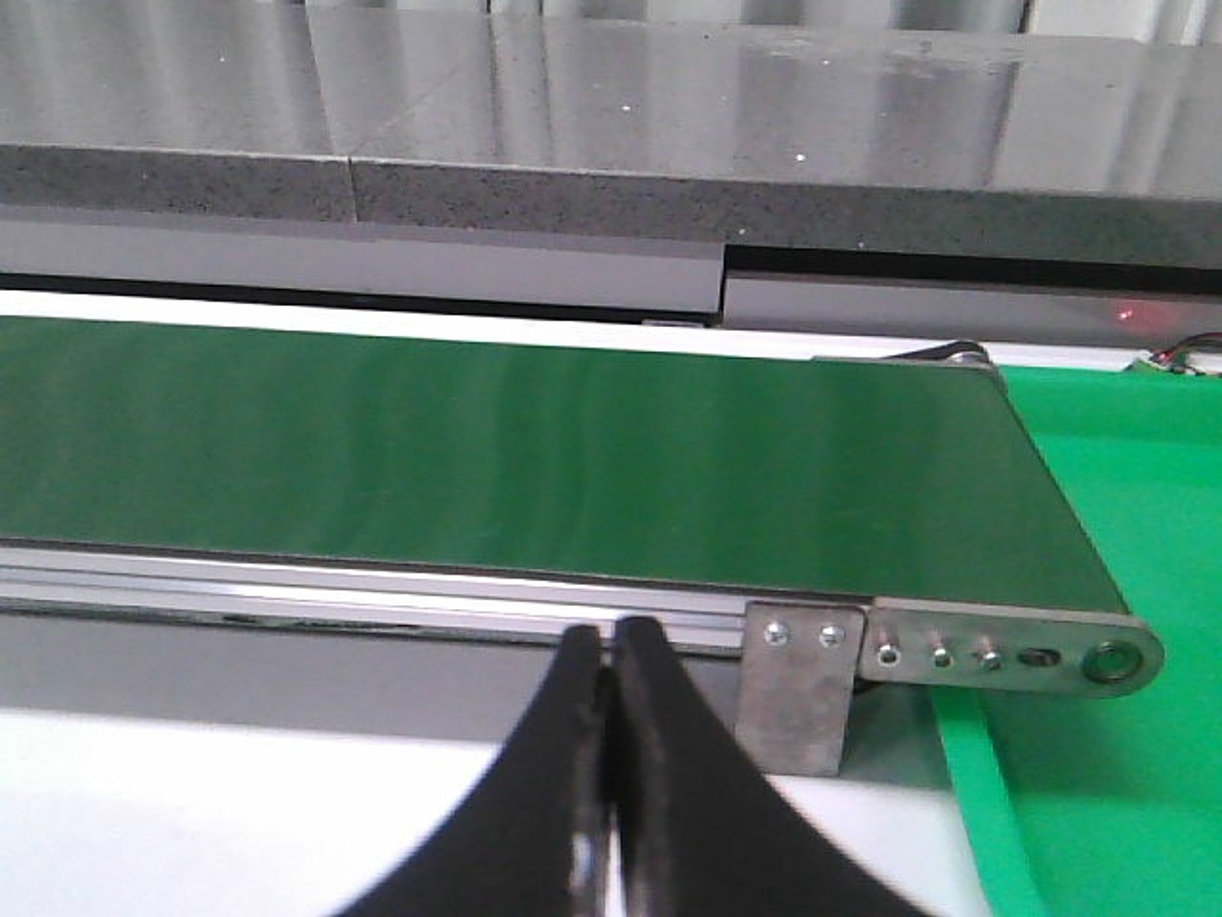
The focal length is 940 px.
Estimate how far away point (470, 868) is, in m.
0.066
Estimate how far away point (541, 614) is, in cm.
27.9
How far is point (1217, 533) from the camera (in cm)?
41.5
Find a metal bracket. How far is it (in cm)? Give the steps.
Pixel: (799, 648)
Opposite edges: (741, 683), (851, 692)
Size in the image = √((851 - 741)² + (692 - 683)²) = 110 px
Physical size ≈ 3.3 cm
Depth = focal length · physical size / size in the image = 940 · 3.3 / 110 = 28.2 cm
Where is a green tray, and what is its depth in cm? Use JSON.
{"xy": [1089, 797], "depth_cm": 29.4}
